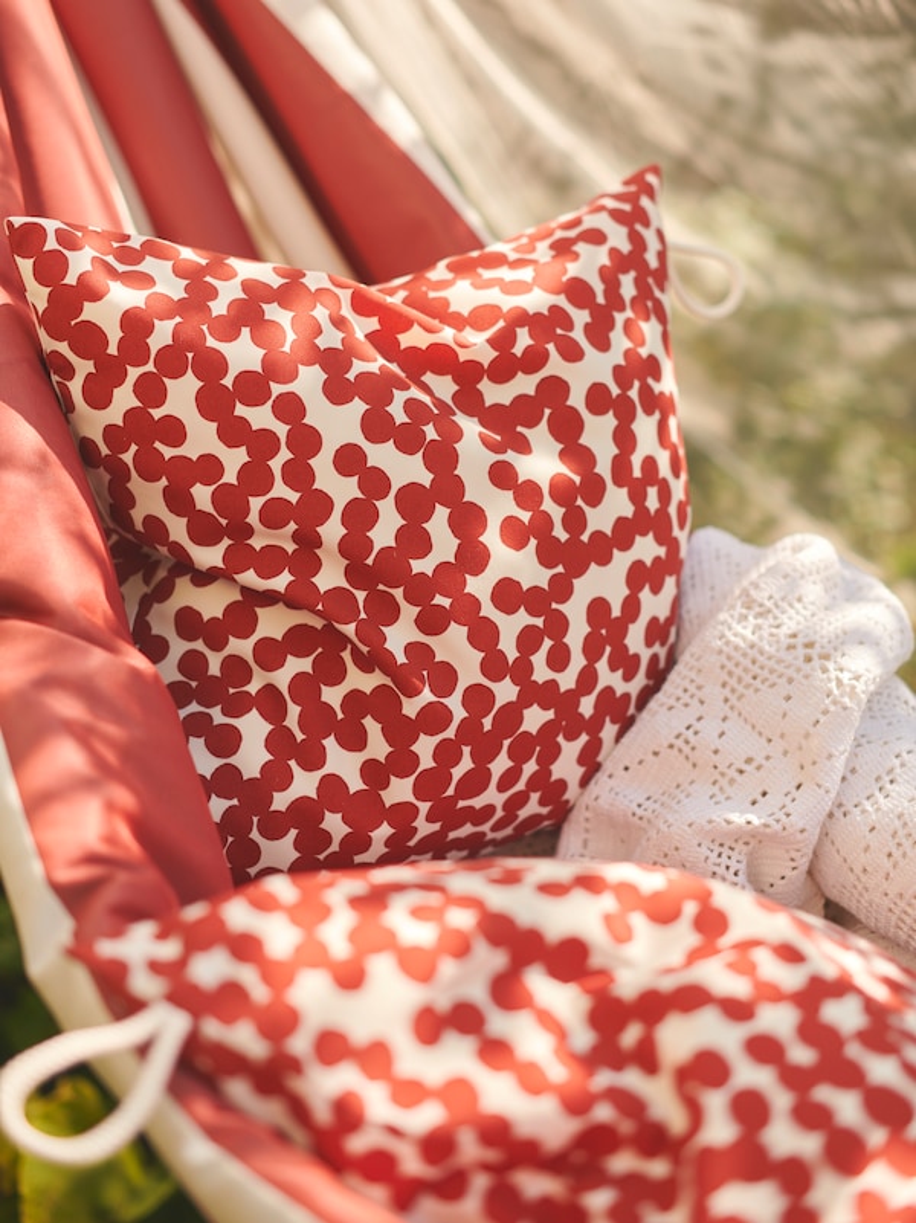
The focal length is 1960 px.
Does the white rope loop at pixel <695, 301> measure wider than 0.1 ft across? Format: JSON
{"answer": true}
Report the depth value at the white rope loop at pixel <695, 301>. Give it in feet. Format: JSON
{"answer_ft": 4.5}
